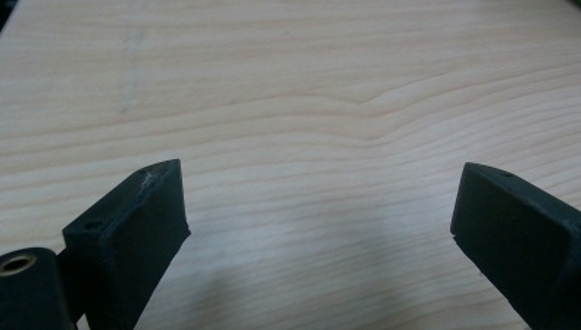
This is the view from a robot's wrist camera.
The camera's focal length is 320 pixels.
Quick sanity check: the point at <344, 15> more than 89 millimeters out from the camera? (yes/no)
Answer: Yes.
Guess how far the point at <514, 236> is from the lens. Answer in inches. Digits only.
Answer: 2.9
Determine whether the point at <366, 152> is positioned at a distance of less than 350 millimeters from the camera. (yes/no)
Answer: Yes.
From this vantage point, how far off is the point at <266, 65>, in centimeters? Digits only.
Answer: 18.4
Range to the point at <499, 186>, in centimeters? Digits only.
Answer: 7.7
